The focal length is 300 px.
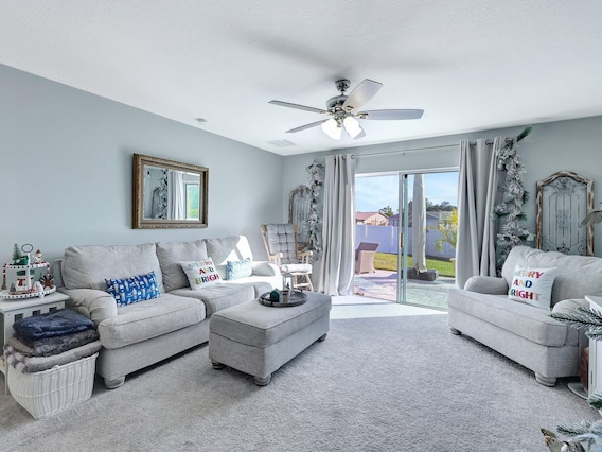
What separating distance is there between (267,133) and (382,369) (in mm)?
3289

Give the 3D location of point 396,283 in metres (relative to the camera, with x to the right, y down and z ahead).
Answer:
(1.54, 0.93, 4.86)

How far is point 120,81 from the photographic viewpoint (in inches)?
109

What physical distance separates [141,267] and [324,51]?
265cm

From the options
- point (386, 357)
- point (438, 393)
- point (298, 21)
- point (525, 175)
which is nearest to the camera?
point (298, 21)

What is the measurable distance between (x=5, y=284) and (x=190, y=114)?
7.85 feet

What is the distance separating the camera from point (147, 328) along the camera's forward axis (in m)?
2.43

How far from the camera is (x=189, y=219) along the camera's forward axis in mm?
4072

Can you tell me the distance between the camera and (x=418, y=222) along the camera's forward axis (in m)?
4.67

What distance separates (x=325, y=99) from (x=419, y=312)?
122 inches

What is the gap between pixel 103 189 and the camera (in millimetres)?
3189

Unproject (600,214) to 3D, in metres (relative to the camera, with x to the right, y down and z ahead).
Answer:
(0.89, -0.03, 0.90)

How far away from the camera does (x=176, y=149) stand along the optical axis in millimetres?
3912

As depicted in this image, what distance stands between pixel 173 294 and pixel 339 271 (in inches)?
108

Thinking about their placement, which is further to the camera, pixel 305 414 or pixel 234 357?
pixel 234 357

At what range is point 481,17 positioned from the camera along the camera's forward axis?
1838 mm

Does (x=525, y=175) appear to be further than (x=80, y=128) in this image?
Yes

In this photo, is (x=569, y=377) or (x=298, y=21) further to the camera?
(x=569, y=377)

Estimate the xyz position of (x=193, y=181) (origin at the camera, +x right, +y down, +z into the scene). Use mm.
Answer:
(-1458, -596, 4122)

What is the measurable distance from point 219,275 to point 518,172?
12.9 ft

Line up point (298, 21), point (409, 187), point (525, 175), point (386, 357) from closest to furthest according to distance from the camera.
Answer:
point (298, 21), point (386, 357), point (525, 175), point (409, 187)

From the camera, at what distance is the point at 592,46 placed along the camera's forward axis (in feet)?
6.94

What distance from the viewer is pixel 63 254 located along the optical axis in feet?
9.45
